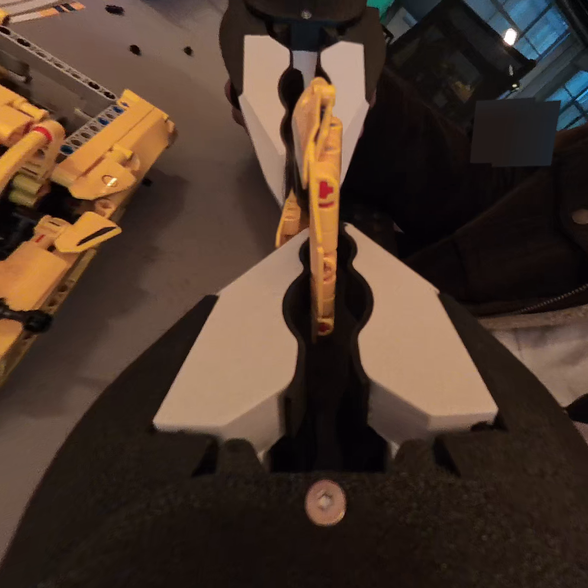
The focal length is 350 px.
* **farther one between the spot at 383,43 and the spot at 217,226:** spot at 217,226
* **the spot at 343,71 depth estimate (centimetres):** 17.7
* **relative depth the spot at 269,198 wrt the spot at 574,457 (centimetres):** 24.6
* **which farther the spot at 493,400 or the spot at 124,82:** spot at 124,82
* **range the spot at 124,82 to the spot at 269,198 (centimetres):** 14.1
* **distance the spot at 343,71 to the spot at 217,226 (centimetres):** 12.9
